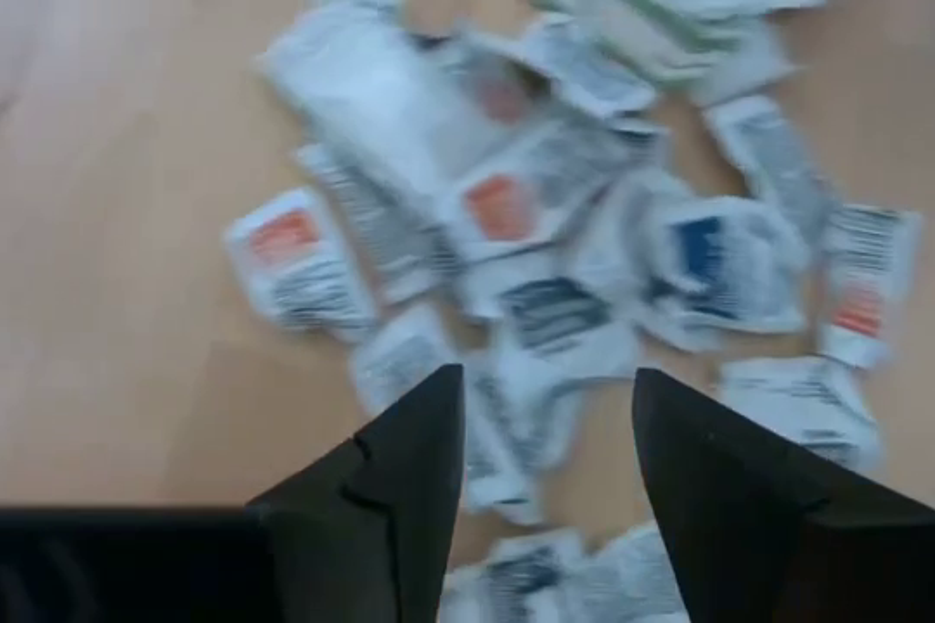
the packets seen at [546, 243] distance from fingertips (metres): 0.070
